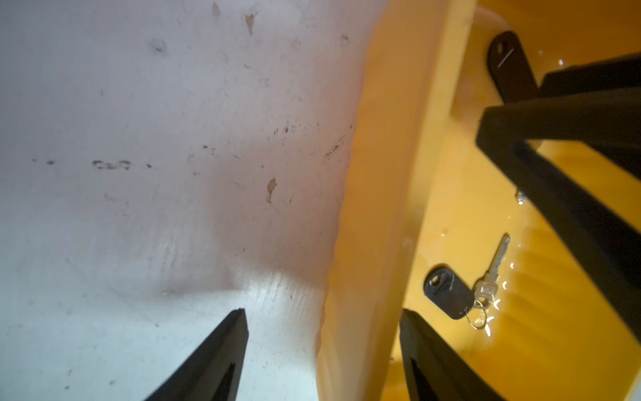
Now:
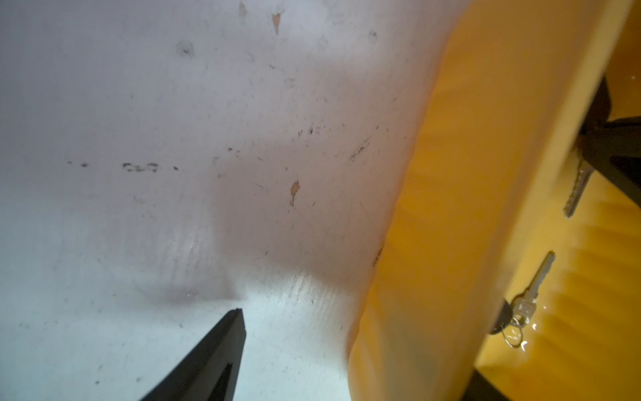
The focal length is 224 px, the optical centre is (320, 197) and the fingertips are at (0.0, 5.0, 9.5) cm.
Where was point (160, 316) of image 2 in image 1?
[134, 316]
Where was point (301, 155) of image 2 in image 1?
[277, 153]
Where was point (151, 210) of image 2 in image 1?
[124, 208]
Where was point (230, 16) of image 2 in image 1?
[203, 16]
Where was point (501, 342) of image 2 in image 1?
[466, 326]
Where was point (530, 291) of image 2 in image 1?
[490, 273]
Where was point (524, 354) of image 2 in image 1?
[490, 335]
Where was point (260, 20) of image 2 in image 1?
[233, 21]
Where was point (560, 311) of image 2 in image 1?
[520, 289]
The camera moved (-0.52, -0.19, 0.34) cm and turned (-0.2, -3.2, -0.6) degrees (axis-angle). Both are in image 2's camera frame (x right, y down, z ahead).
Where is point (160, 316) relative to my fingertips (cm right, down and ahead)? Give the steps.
Match in image 1: (134, 316)
Lens distortion: small
With the camera's turn undone = (134, 316) rotated by (0.2, 3.2, 0.6) degrees = (153, 308)
Disparity in y = 308 - 316 = -8 px, too small to triangulate
Depth ≈ 10.1 cm
Right of the camera ≈ -7.3 cm
Down from the camera ≈ 5.0 cm
From the fingertips = (right, down, depth) - fingertips = (-7.3, 5.0, 10.1) - (0.0, 5.0, 9.5) = (-7.3, 0.0, 0.6) cm
Would closing now pinch that exact spot? no
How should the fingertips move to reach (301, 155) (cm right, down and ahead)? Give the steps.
Match in image 1: (277, 153)
Lens distortion: small
With the camera's turn undone = (277, 153) rotated by (0.2, 3.2, 0.6) degrees = (290, 152)
Disparity in x = 290 - 301 = -11 px
Pixels from centre = 290 - 320 = -30 px
Depth = (focal length * move right - pixels from centre * move ahead) / disparity = (224 * (-0.52) - (-30) * 0.34) / (-11) = (-116.48 - (-10.2)) / (-11) = -106.28 / (-11) = 9.7 cm
Right of the camera = (x - centre x) * depth / focal length = (301 - 320) * 9.7 / 224 = -0.8 cm
Down from the camera = (y - centre y) * depth / focal length = (155 - 197) * 9.7 / 224 = -1.8 cm
From the fingertips = (right, down, depth) - fingertips = (-0.8, -1.8, 9.7) - (0.0, 5.0, 9.5) = (-0.8, -6.8, 0.2) cm
Would closing now pinch that exact spot? no
